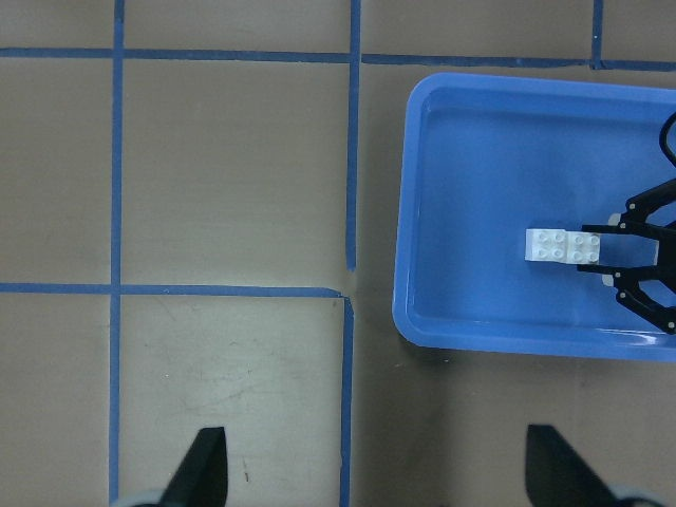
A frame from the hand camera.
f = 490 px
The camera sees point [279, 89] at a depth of 50.0 centimetres.
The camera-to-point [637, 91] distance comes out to 46.7 centimetres.
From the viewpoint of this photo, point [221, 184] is 50.2 centimetres away.
